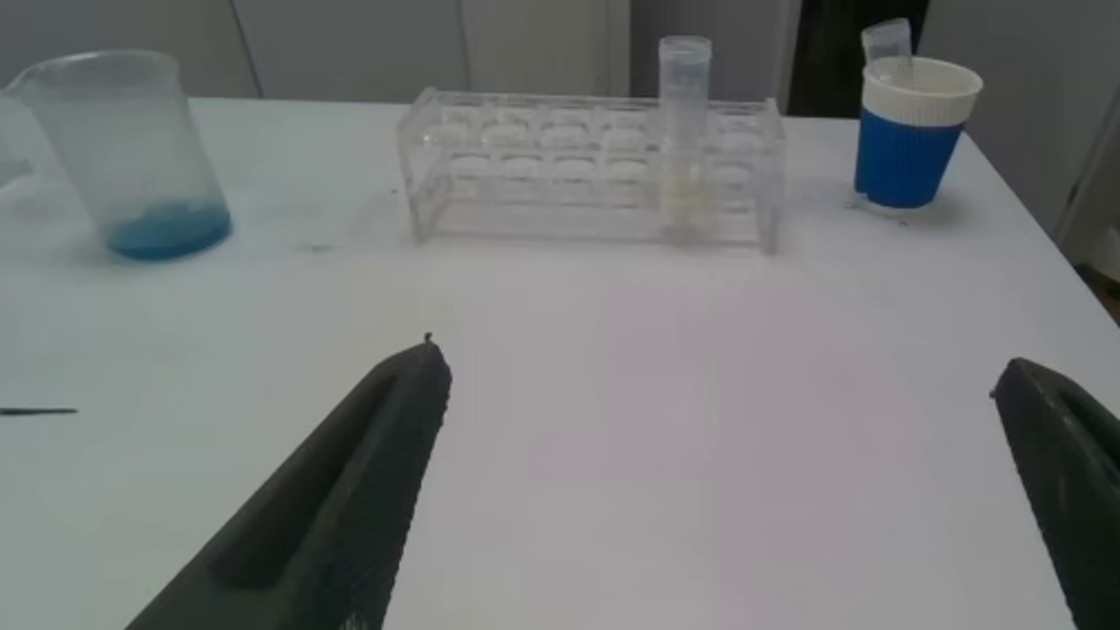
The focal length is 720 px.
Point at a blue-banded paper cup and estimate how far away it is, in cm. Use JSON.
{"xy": [921, 96], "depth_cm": 45.3}
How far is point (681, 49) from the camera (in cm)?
42.1
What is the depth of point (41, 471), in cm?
32.1
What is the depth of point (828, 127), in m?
0.641
